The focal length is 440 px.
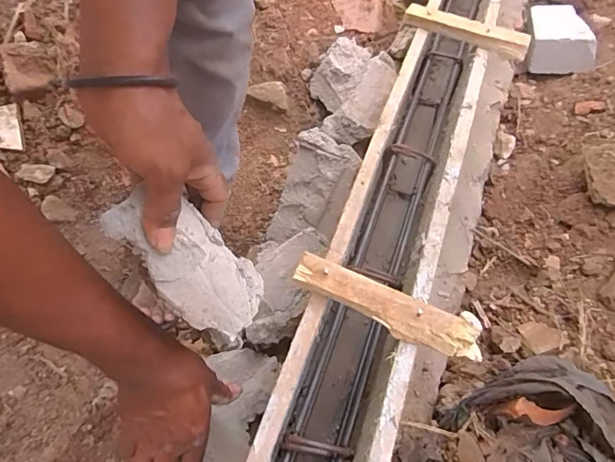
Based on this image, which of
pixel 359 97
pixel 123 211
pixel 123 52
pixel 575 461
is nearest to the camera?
pixel 123 52

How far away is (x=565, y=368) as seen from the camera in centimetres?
47.6

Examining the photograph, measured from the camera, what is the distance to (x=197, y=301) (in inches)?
12.66

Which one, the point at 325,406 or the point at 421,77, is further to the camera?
the point at 421,77

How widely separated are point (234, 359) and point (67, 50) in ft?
1.714

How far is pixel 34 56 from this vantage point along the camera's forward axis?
0.646m

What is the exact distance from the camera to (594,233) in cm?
63.7

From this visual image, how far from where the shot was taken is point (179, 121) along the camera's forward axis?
0.285 metres

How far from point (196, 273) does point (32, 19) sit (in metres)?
0.588

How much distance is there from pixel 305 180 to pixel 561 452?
0.457 metres

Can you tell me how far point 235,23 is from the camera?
1.349 ft

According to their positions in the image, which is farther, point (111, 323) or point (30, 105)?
point (30, 105)

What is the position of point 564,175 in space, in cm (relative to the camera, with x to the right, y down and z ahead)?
(42.9, -9.4, 73.7)

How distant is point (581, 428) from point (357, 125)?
19.51 inches

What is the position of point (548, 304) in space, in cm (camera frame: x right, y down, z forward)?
(33.0, 10.1, 60.4)

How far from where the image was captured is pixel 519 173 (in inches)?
31.01

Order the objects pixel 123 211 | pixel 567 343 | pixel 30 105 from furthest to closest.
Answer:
pixel 30 105
pixel 567 343
pixel 123 211

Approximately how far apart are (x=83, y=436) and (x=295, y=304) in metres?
0.276

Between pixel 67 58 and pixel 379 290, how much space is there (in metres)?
0.585

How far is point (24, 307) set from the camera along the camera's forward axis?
0.285m

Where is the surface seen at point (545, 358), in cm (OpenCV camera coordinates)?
(26.6, 14.2, 49.4)

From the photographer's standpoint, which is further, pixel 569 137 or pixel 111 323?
pixel 569 137

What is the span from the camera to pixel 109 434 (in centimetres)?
49.8
